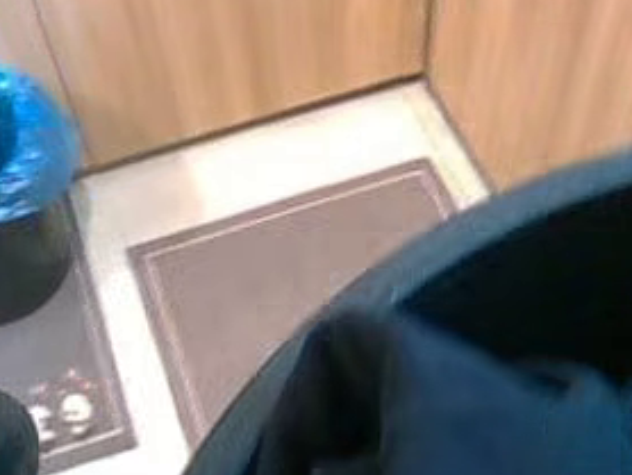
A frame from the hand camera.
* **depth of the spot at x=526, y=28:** 105.0 centimeters
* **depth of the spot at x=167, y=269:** 118.3 centimeters
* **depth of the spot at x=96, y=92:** 117.8 centimeters
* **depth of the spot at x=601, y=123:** 97.0 centimeters
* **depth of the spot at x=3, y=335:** 110.2 centimeters
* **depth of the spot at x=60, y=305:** 113.2 centimeters
